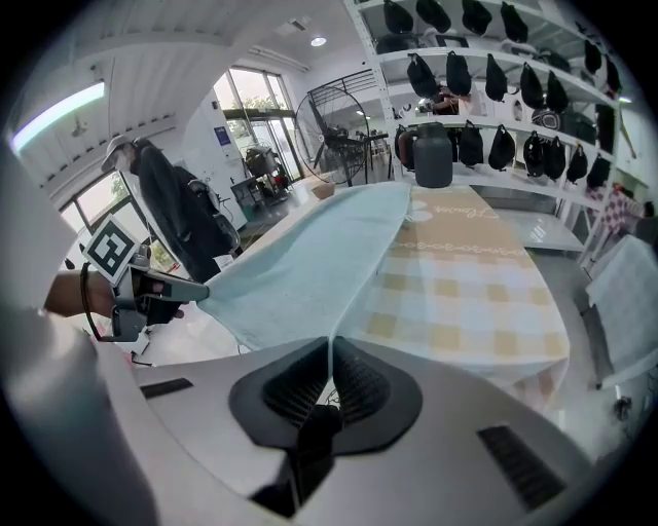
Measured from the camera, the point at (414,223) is 32.5cm away.
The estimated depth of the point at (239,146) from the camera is 299.3cm.
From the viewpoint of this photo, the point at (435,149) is 37.5cm away.
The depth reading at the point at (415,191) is 47.3cm.
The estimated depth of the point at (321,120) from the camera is 96.8cm.
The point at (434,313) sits 16.5cm from the camera.
